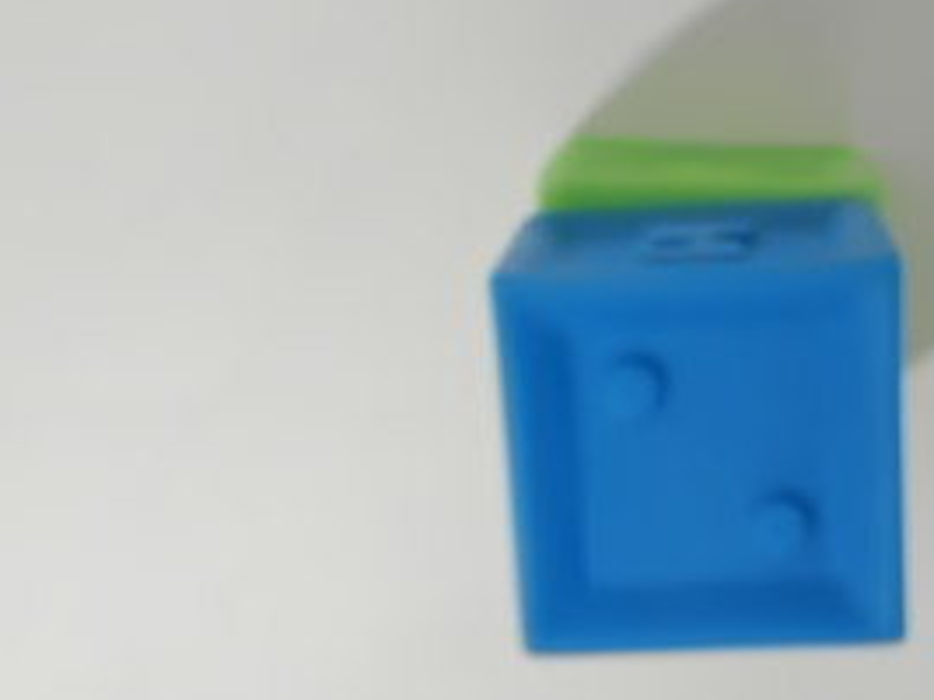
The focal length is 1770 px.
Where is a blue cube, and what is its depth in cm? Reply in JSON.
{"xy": [704, 355], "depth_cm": 23.4}
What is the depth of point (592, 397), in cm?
23.5
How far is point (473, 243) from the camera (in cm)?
33.3
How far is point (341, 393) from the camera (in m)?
0.34
